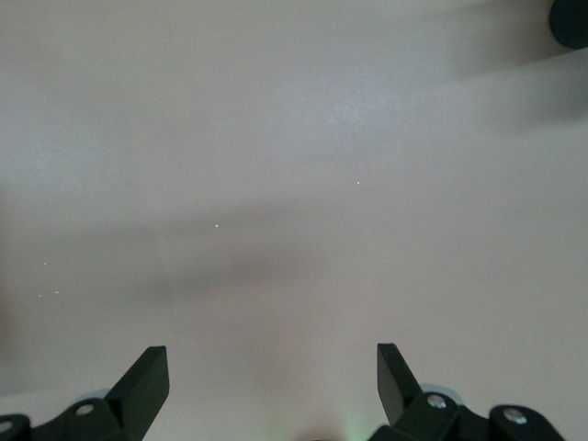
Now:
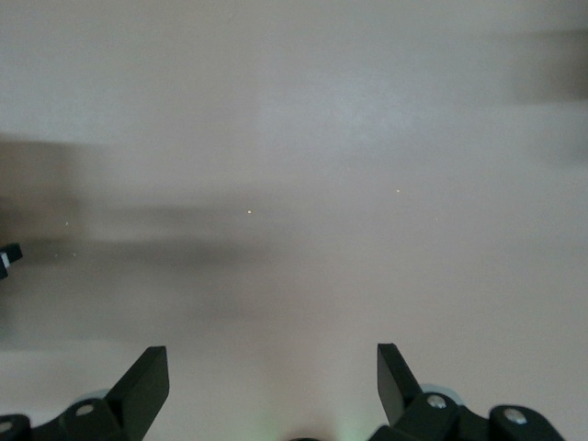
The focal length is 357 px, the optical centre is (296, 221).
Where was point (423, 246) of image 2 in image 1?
[393, 233]
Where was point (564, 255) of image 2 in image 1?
[536, 220]
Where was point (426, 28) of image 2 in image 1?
[357, 20]
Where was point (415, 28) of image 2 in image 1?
[346, 21]
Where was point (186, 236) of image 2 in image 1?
[160, 258]
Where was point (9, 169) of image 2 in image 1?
out of view
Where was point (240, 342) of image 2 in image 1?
[230, 354]
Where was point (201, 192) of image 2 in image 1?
[168, 213]
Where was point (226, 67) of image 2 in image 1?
[170, 90]
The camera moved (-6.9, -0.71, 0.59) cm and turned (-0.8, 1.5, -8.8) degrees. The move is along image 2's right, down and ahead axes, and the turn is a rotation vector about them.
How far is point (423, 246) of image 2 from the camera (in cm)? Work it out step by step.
Same point in image 1: (393, 233)
Lens distortion: small
With the camera's turn undone = (393, 233) rotated by (0.8, -1.5, 8.8) degrees = (380, 242)
Disparity in x = 380 - 423 = -43 px
Pixels from centre = 380 - 296 = 84 px
Depth = (focal length * move right - pixels from centre * move ahead) / disparity = (357 * (-6.9) - 84 * 0.59) / (-43) = (-2463.3 - 49.56) / (-43) = -2512.86 / (-43) = 58.4 cm
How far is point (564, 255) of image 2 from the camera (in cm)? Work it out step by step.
Same point in image 1: (536, 220)
Lens distortion: small
With the camera's turn undone = (536, 220) rotated by (0.8, -1.5, 8.8) degrees = (520, 250)
Disparity in x = 520 - 564 = -44 px
Pixels from centre = 520 - 296 = 224 px
Depth = (focal length * move right - pixels from centre * move ahead) / disparity = (357 * (-6.9) - 224 * 0.59) / (-44) = (-2463.3 - 132.16) / (-44) = -2595.46 / (-44) = 59.0 cm
